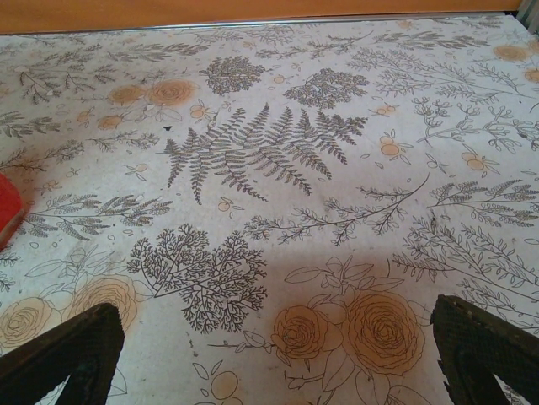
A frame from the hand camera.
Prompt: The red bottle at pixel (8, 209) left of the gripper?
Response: yep

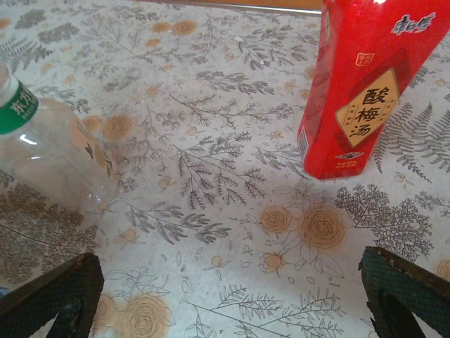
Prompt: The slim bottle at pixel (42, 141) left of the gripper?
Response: yep

